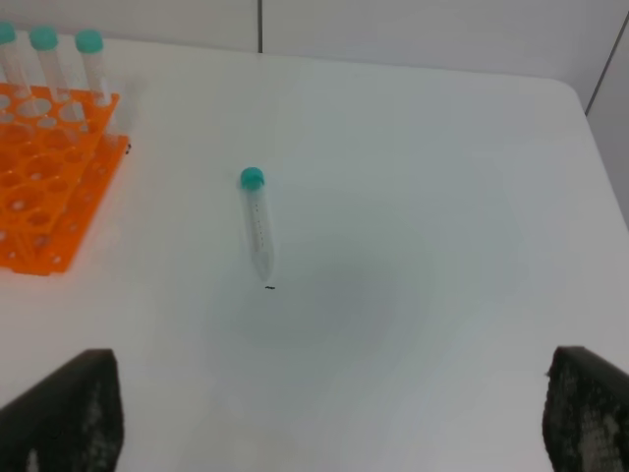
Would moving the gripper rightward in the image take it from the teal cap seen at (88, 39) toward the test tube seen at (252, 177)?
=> yes
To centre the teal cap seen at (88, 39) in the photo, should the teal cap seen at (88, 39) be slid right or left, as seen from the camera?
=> right
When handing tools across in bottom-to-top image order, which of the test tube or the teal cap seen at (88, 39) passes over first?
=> the test tube
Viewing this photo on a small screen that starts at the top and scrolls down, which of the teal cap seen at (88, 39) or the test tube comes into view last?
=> the test tube
